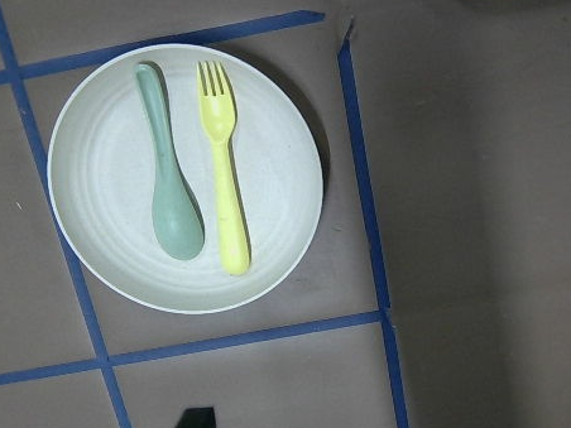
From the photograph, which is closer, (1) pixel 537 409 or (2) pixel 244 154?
(2) pixel 244 154

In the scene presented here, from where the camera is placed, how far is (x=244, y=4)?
1.420 ft

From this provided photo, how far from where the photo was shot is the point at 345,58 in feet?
1.428

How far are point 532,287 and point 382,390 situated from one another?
155mm

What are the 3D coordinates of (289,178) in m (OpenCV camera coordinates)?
(0.004, -0.027, 0.461)

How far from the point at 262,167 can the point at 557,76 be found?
0.760 ft

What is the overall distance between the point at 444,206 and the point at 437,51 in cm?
11.8

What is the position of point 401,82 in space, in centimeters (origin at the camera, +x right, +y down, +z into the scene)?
(8.6, -9.8, 43.6)

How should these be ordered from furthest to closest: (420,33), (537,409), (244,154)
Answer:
(537,409)
(244,154)
(420,33)

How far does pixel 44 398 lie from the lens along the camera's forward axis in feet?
1.745

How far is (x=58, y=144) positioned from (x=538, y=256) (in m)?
0.379

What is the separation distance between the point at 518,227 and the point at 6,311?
1.397ft

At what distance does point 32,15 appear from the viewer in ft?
1.466

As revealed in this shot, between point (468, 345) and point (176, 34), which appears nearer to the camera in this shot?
point (176, 34)

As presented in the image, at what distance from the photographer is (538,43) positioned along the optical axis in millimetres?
419

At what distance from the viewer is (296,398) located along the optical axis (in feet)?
1.680

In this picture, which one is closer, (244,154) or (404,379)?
(244,154)

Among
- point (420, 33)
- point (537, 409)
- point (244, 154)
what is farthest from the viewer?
point (537, 409)

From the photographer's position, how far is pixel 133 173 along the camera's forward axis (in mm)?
471

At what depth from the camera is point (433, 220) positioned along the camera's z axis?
0.460 metres

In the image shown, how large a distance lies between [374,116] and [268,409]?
26.9cm

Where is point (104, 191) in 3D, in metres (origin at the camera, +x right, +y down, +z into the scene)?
(-0.140, -0.017, 0.475)

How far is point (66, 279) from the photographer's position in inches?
19.74
